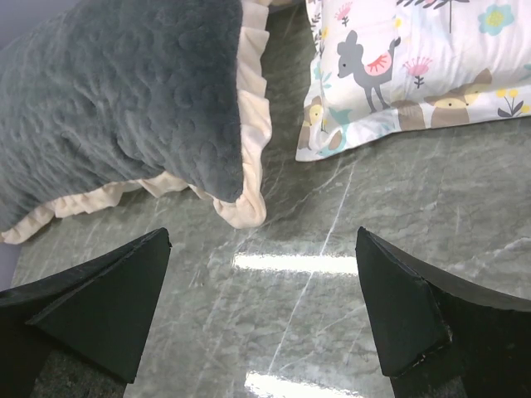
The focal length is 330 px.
(1) Determine whether the pillow at (128,94) is within 0.2 meters of the end-effector fingertips. Reply YES or NO.
Solution: NO
